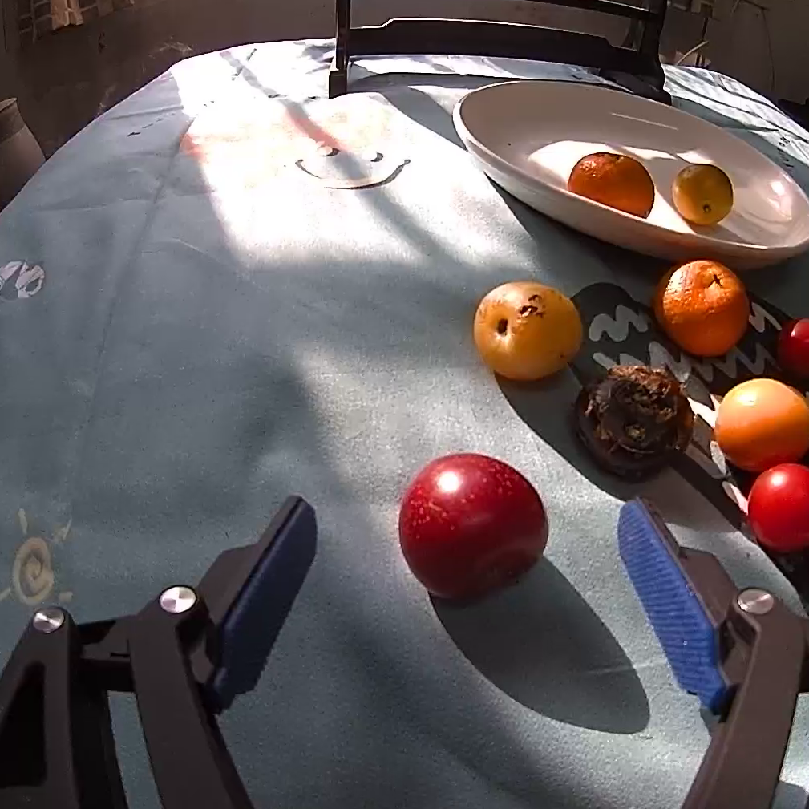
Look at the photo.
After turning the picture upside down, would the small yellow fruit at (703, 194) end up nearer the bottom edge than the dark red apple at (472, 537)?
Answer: Yes.
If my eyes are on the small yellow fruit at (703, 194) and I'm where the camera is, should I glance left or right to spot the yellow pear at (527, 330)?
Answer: Left.
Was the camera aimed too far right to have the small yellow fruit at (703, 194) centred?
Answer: No.
